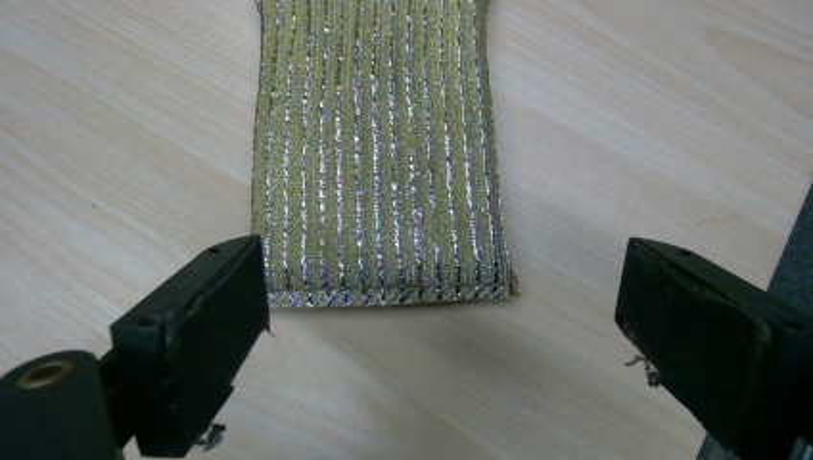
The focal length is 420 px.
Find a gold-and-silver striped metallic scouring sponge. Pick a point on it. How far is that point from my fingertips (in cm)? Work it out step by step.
Where the fingertips would meet: at (438, 254), depth: about 11.2 cm
Gold-and-silver striped metallic scouring sponge: at (376, 196), depth: about 15.6 cm
Forward = object depth - fingertip depth = 15.6 - 11.2 = 4.4 cm
Right of the fingertips: about -2.0 cm
Down from the fingertips: about -1.9 cm
Straight-line distance = sqrt(forward^2 + right^2 + down^2) = sqrt(4.4^2 + (-2.0)^2 + (-1.9)^2) = 5.2 cm
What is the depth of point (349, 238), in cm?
15.2
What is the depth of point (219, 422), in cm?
14.2
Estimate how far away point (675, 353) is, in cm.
7.7
